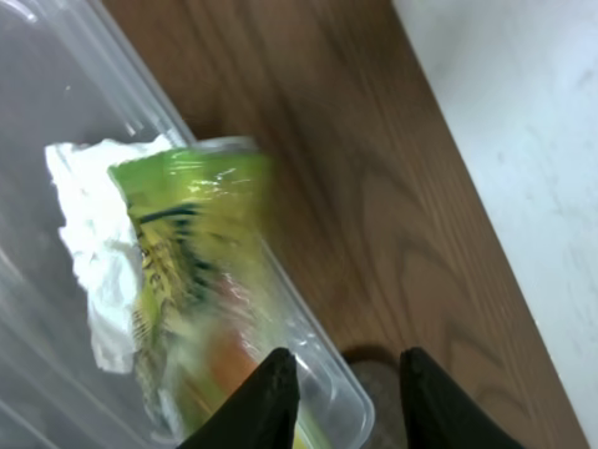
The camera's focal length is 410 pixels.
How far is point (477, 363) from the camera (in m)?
0.43
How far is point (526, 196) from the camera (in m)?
0.36
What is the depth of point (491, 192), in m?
0.39
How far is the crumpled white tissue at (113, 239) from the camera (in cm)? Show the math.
Actual size ≈ 13.6 cm
Edge pixels: (107, 140), (122, 374)
Size in pixels = √((122 − 107)² + (374 − 140)²) = 234 px
Depth = focal length × actual size / size in pixels = 410 × 13.6 / 234 = 23.8 cm
